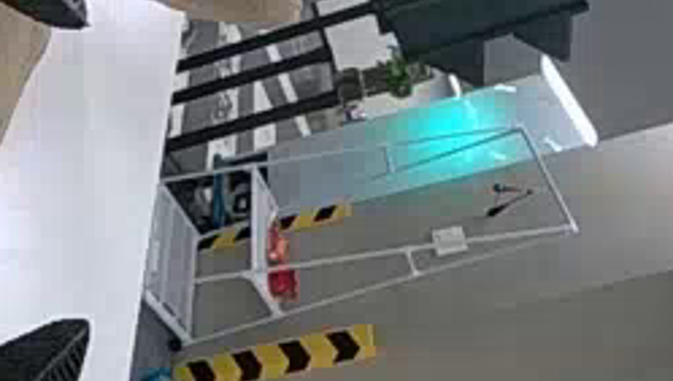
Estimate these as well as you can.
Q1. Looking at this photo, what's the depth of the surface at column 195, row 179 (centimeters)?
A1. Approx. 289.3 centimeters

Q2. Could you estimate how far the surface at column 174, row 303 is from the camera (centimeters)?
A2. Approx. 228.7 centimeters

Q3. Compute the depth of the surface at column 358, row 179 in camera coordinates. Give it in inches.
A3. Approx. 106.0 inches

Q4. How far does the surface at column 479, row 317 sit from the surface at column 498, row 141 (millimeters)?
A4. Approx. 868 millimeters

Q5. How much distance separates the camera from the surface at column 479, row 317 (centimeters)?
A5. Approx. 212.7 centimeters

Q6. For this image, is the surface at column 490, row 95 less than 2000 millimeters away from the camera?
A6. No

